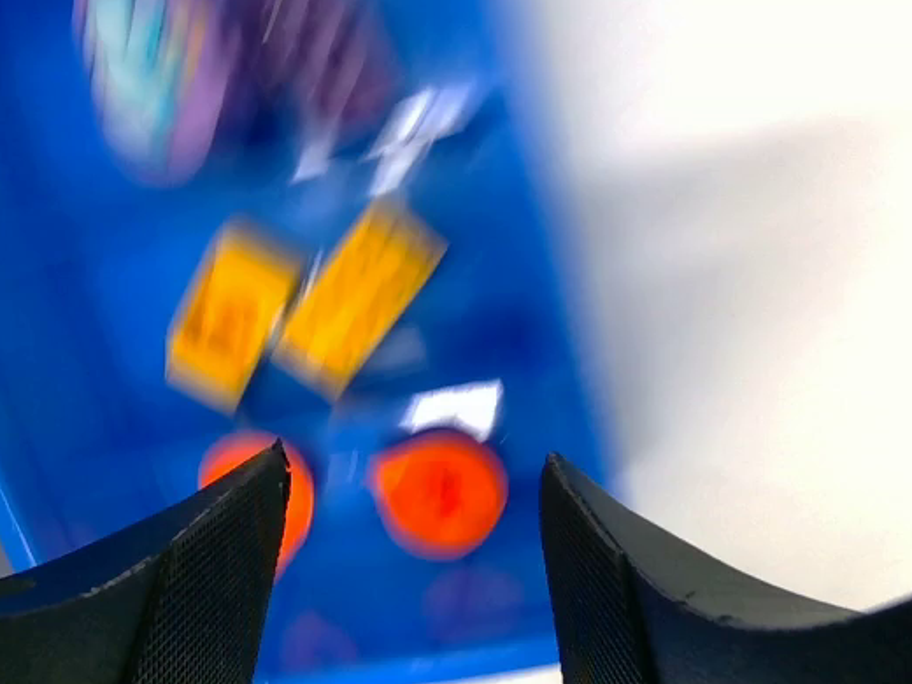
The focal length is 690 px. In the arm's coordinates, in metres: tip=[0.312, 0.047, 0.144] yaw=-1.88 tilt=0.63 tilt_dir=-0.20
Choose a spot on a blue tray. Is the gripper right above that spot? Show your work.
Blue tray: pixel (37, 270)
Spot straight below the gripper: (454, 338)
Offset right in the image ≈ -0.161 m
Offset up in the image ≈ 0.028 m
Image right, in the arm's axes = (cos(yaw), sin(yaw)) = (cos(-1.88), sin(-1.88)) = (-0.304, -0.953)
Image up, in the arm's axes = (-sin(yaw), cos(yaw)) = (0.953, -0.304)
Move = offset right × image right + offset up × image up = -0.161 × (-0.304, -0.953) + 0.028 × (0.953, -0.304) = (0.076, 0.145) m
New position = tip + move = (0.312, 0.047) + (0.076, 0.145) = (0.388, 0.192) m
Length of the move = √(0.076² + 0.145²) = 0.164 m
Lined up (within 0.02 m)? 0.164 ≥ 0.02, so no
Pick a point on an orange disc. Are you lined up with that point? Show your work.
Orange disc: pixel (437, 483)
Spot straight below the gripper: (454, 338)
Offset right in the image ≈ -0.005 m
Offset up in the image ≈ -0.059 m
Image right, in the arm's axes = (cos(yaw), sin(yaw)) = (cos(-1.88), sin(-1.88)) = (-0.304, -0.953)
Image up, in the arm's axes = (-sin(yaw), cos(yaw)) = (0.953, -0.304)
Move = offset right × image right + offset up × image up = -0.005 × (-0.304, -0.953) + (-0.059) × (0.953, -0.304) = (-0.055, 0.023) m
New position = tip + move = (0.312, 0.047) + (-0.055, 0.023) = (0.257, 0.070) m
Length of the move = √((-0.055)² + 0.023²) = 0.060 m
Lined up (within 0.02 m)? 0.060 ≥ 0.02, so no
